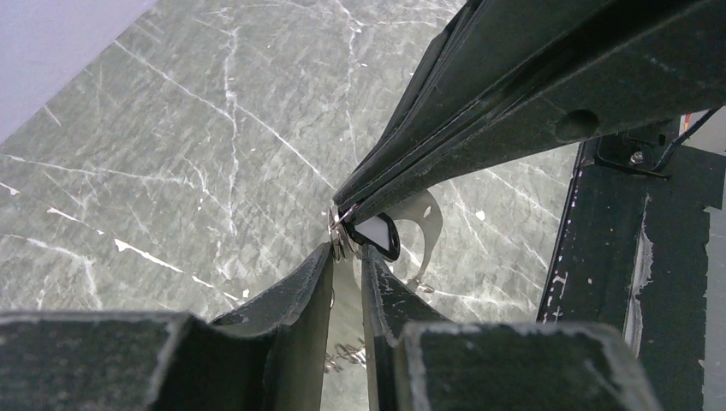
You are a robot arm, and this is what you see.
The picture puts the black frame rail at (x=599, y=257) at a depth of 333 millimetres.
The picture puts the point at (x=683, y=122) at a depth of 390 millimetres.
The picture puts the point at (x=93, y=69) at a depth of 564 millimetres.
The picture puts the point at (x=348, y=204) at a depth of 129 millimetres.
